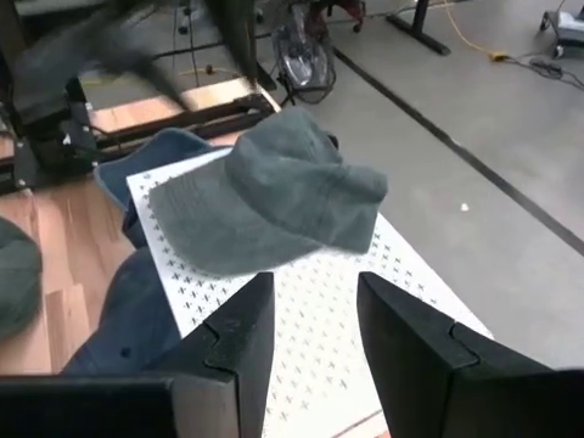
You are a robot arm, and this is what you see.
What's the depth of the surface at (x=51, y=359) in this frame? (Unit: cm) A rough figure will do. Answer in JSON.

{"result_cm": 42}

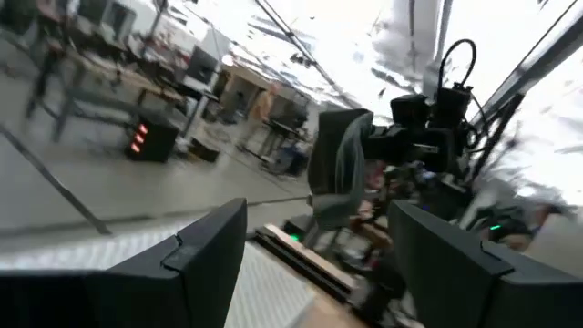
What's the depth of the surface at (x=225, y=197) in this frame? (Unit: cm) A rough figure will do. Answer in JSON.

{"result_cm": 338}

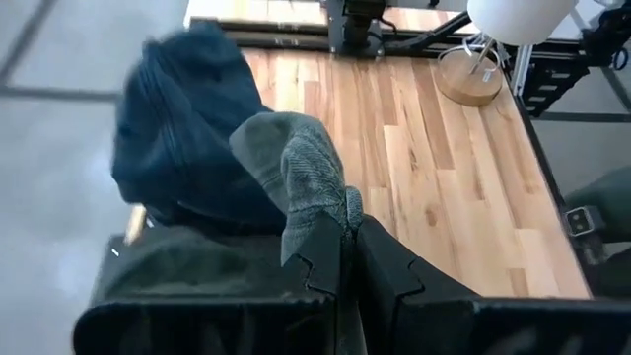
What's the depth of the surface at (x=44, y=107) in this frame? (Unit: cm) A rough figure will do. Answer in JSON.

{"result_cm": 159}

